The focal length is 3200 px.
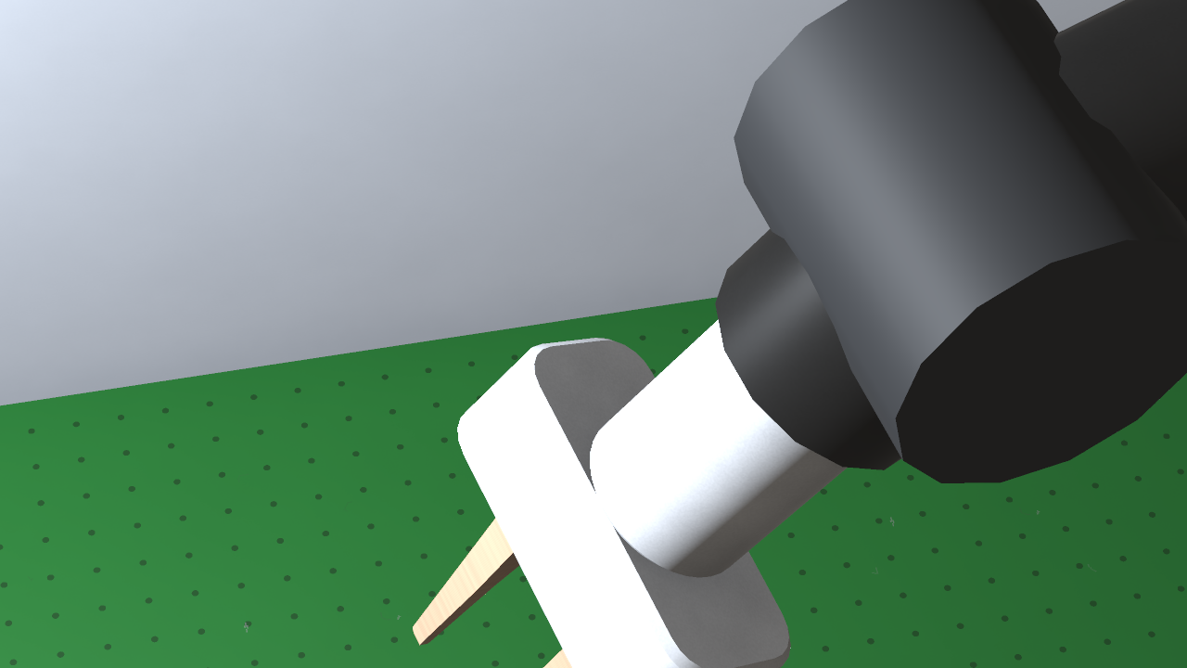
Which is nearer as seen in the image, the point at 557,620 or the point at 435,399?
the point at 557,620

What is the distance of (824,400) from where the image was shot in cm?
90.5

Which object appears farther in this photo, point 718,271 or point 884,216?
point 718,271

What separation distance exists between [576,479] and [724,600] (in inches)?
2.34

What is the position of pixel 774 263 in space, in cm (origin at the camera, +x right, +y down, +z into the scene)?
(5.2, -2.0, 91.1)

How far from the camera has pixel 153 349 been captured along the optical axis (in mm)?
1507

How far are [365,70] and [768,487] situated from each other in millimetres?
497

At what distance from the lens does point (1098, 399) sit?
2.932 ft

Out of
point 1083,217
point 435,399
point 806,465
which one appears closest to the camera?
point 1083,217

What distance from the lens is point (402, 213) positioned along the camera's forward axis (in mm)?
1468

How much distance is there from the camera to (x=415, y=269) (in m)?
1.502

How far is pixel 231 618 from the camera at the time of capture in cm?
144.5

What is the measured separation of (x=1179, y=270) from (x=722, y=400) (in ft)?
0.478

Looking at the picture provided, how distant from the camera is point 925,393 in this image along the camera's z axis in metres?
0.856

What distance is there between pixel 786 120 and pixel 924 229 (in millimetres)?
63

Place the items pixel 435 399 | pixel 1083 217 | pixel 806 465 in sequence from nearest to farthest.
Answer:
pixel 1083 217
pixel 806 465
pixel 435 399

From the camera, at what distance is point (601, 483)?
97.1 cm

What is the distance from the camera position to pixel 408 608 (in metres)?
1.451

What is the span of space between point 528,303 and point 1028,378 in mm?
686

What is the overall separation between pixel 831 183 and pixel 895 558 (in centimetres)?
61.9

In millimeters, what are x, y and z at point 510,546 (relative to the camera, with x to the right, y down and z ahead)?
(-27, 69, 1032)

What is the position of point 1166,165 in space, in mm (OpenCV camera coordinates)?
(157, -46, 876)
